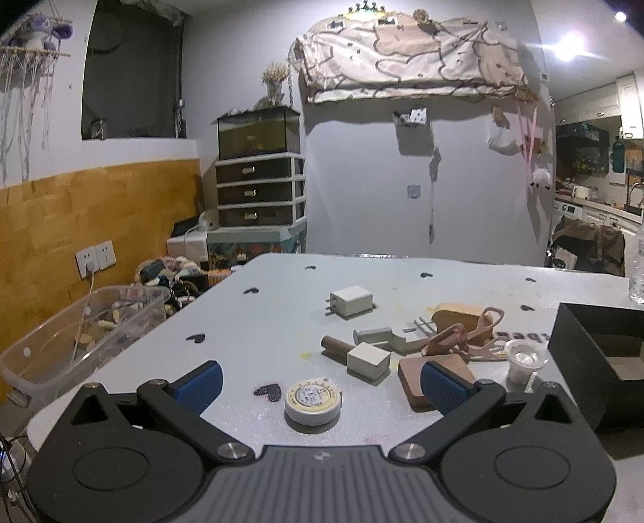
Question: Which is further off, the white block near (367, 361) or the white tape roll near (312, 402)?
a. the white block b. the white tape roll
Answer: a.

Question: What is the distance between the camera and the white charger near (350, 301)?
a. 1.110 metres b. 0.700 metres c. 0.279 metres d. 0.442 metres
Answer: d.

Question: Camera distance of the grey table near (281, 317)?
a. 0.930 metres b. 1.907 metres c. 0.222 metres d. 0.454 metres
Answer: d.

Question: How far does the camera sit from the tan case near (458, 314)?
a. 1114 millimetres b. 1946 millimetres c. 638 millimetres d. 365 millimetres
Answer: d.

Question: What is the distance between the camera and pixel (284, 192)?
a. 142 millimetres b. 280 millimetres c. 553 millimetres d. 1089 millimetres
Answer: d.

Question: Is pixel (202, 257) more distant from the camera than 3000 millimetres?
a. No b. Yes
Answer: a.

